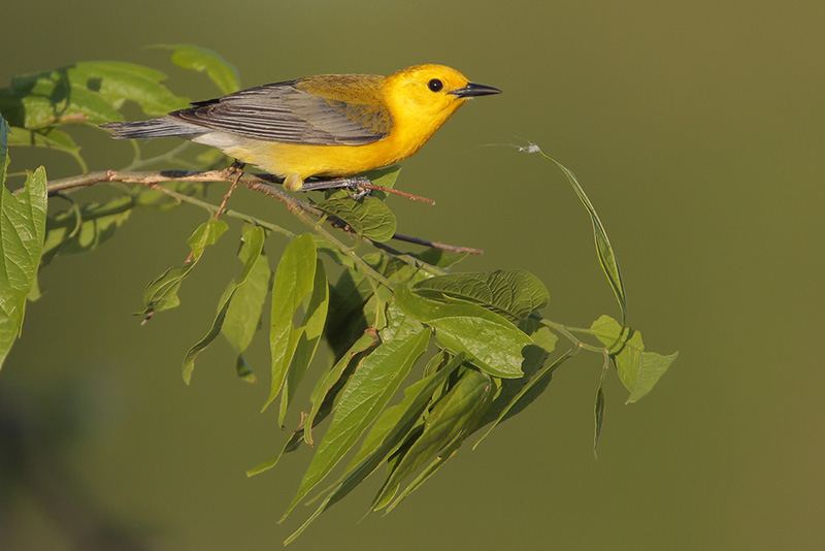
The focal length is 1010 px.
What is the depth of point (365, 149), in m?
0.414
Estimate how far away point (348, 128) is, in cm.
41.6
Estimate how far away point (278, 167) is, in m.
0.415
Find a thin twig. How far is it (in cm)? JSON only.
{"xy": [226, 175], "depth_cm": 35.5}
